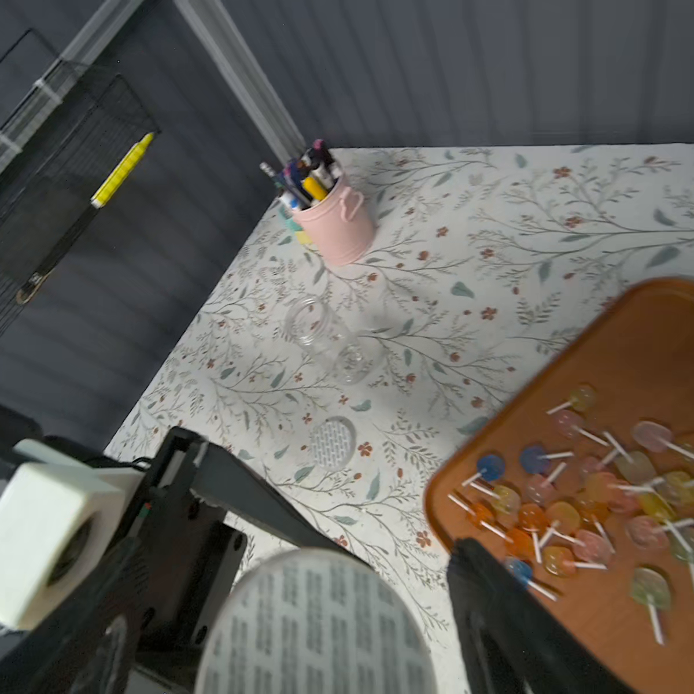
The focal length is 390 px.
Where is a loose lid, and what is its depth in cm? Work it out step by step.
Pixel: (332, 443)
Edge pixels: (309, 444), (355, 444)
Apparent size = 355 − 309 = 46 px
Real size ≈ 5.8 cm
Distance from the camera = focal length × real size ÷ apparent size = 390 × 5.8 ÷ 46 = 49.2 cm
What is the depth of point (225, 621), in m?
0.091
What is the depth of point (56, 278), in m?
0.645
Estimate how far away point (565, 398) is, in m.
0.356
